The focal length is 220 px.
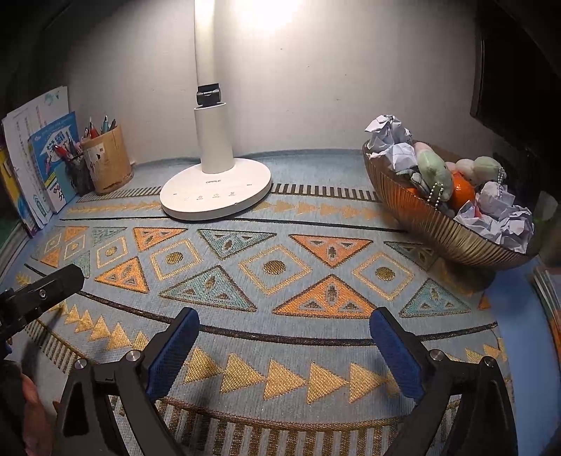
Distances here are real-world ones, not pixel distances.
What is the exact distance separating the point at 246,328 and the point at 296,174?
9.75 inches

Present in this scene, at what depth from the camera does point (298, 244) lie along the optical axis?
20.7 cm

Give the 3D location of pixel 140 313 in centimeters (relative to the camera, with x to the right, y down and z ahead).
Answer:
(-12.0, 5.5, 14.7)

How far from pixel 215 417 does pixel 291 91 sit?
38.5cm

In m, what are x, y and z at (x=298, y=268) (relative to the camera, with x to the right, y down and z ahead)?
(0.013, 0.018, 0.185)

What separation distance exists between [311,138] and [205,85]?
0.610 ft

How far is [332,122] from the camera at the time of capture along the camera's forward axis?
29.4cm

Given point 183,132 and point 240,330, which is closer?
point 240,330

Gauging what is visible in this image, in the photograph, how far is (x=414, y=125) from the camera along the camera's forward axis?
10.50 inches

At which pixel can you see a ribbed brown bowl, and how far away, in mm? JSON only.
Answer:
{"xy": [435, 225], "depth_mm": 138}

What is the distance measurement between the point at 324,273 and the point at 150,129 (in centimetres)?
40.8

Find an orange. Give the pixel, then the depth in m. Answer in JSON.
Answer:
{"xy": [463, 191], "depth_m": 0.162}

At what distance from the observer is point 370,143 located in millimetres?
222

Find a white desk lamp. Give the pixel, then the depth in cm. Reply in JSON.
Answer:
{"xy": [216, 193], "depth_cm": 24.7}

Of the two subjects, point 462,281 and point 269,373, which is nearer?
point 269,373

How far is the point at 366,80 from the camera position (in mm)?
236

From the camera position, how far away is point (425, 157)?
158 millimetres

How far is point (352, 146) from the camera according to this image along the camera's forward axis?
0.317m

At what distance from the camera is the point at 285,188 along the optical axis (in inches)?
11.18

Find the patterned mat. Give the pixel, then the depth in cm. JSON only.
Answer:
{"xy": [281, 281], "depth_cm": 17.6}

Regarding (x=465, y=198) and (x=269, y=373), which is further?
(x=465, y=198)
